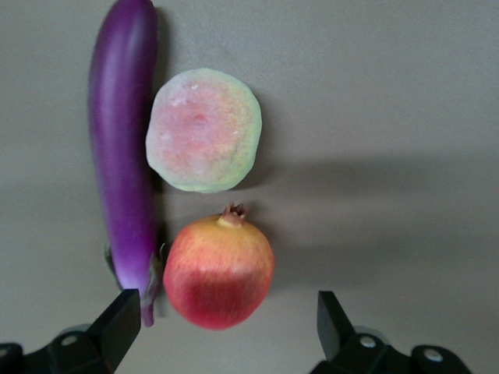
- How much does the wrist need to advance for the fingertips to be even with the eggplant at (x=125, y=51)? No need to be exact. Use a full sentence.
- The approach depth from the fingertips to the eggplant at (x=125, y=51) is about 4 cm.
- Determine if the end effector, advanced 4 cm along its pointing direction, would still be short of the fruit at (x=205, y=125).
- no
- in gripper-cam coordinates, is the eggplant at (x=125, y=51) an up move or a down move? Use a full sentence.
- Seen from the hand camera, aiming at the eggplant at (x=125, y=51) calls for a shift up.
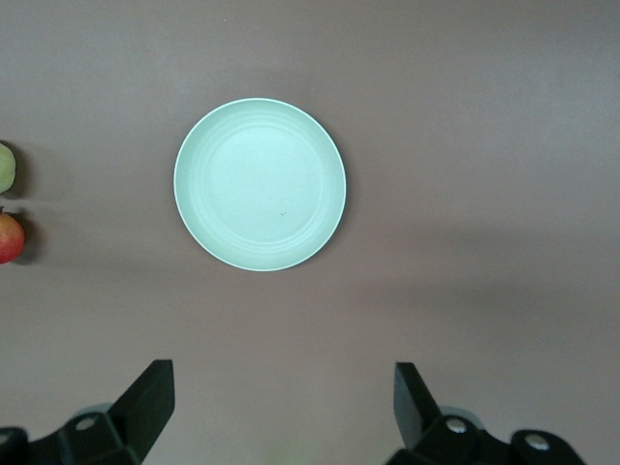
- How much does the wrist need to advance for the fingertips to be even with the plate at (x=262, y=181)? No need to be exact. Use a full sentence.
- The approach depth from the fingertips to the plate at (x=262, y=181) is about 36 cm.
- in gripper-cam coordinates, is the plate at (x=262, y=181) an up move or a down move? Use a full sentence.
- Seen from the hand camera, aiming at the plate at (x=262, y=181) calls for a shift up.
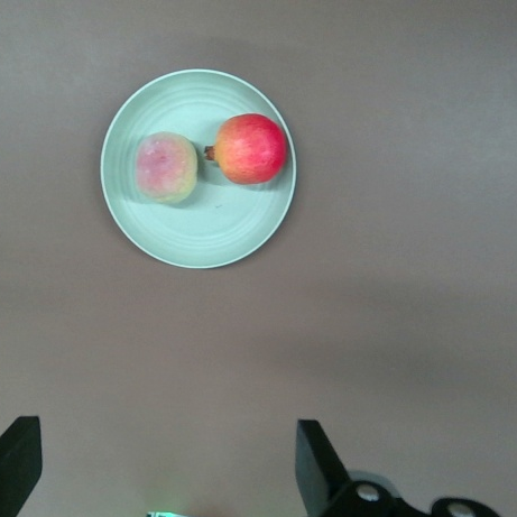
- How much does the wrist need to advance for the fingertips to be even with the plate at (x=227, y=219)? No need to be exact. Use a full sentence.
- The approach depth from the fingertips to the plate at (x=227, y=219) is about 38 cm.
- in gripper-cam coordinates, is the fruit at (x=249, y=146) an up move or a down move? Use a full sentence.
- Seen from the hand camera, aiming at the fruit at (x=249, y=146) calls for a shift up.
